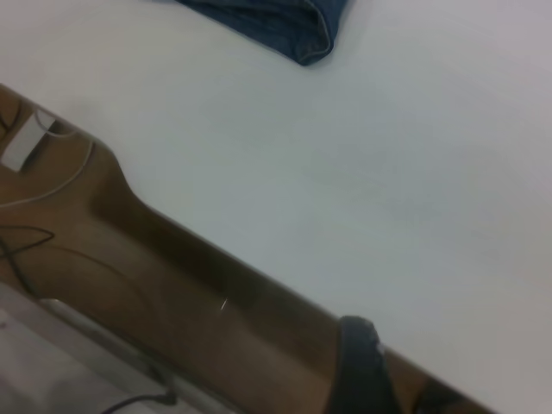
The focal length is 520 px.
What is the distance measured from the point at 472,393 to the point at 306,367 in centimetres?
80.5

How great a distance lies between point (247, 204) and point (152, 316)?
864 millimetres

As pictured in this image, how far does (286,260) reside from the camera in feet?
1.262

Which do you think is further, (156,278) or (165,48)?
(156,278)

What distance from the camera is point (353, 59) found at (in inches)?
16.62

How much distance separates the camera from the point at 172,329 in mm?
1176

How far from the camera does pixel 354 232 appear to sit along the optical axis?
0.387 metres

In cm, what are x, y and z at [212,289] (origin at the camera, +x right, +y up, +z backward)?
(-13.3, -17.6, -118.6)

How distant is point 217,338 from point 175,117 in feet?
2.702

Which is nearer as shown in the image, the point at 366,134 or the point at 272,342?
the point at 366,134

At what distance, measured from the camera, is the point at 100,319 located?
1.197 meters

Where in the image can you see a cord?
(89, 153)

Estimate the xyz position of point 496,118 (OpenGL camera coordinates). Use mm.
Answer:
(170, 71, -401)

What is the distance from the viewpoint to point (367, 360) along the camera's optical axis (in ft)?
0.330

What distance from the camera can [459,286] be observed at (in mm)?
372

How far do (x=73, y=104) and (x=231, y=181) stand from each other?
0.483ft

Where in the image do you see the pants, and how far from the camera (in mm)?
(285, 21), 424 mm

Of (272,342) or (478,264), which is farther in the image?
(272,342)

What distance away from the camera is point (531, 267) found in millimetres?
373
